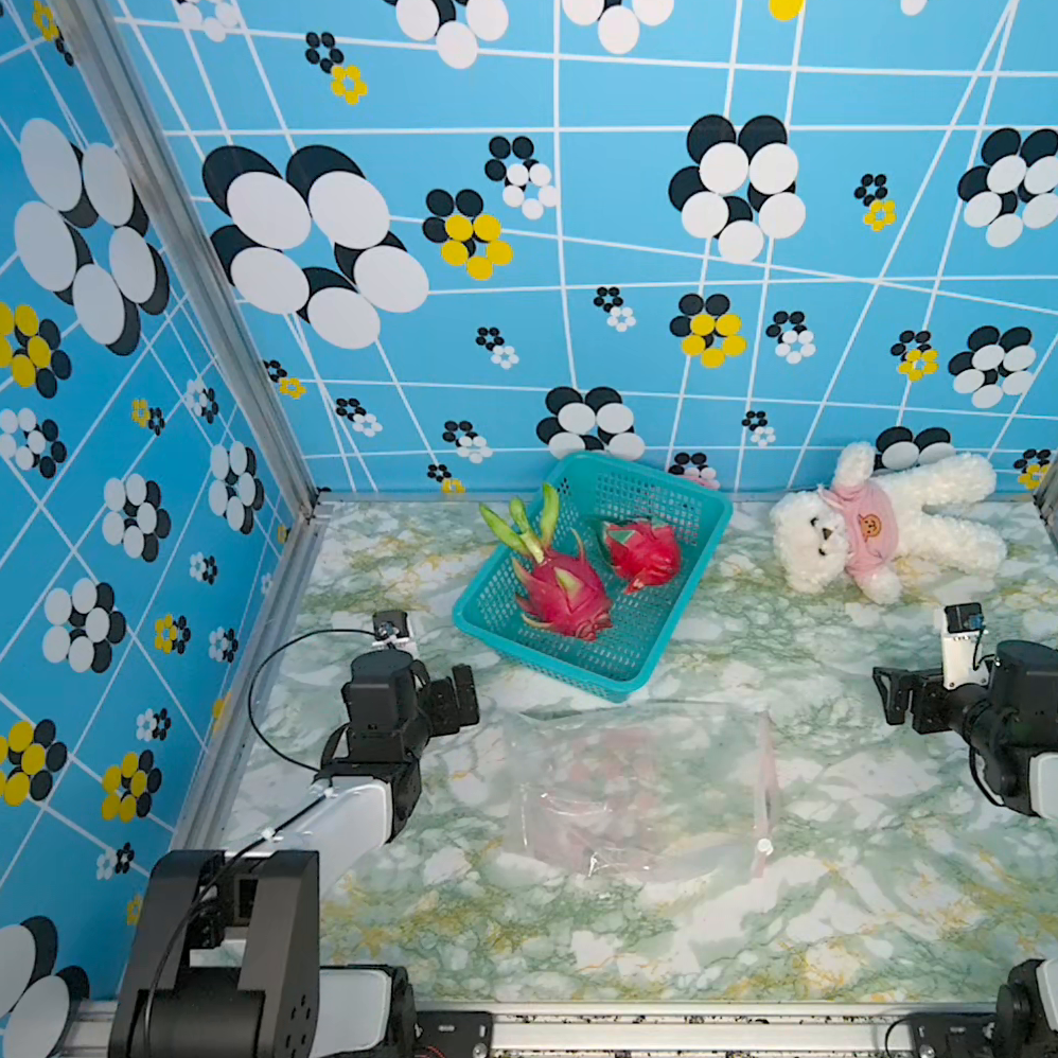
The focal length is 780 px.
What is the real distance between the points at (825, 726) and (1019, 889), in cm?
26.8
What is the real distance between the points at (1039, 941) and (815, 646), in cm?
41.2
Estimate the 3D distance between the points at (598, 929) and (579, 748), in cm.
20.9
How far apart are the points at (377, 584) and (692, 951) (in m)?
0.65
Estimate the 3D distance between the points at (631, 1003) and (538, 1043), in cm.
10.2
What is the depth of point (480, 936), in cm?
82.4
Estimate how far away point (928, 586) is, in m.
1.13
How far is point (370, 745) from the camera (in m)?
0.71
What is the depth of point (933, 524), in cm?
109.5
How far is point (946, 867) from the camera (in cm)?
87.0
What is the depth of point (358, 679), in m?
0.70
